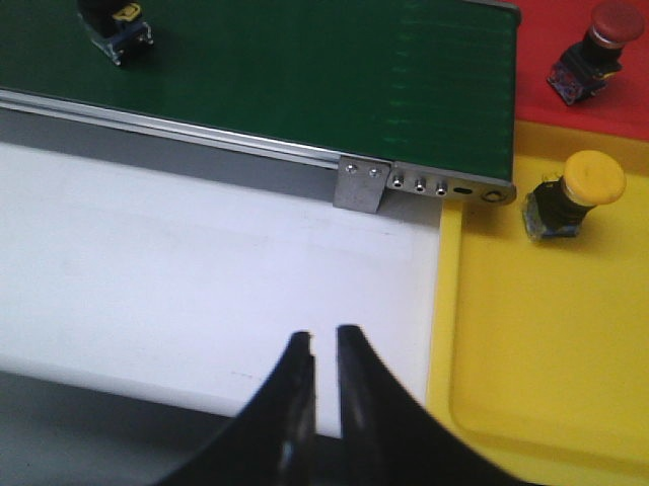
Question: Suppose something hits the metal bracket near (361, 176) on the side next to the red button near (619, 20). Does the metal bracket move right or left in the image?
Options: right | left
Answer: left

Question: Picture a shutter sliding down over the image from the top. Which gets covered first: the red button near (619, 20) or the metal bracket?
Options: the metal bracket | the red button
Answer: the red button

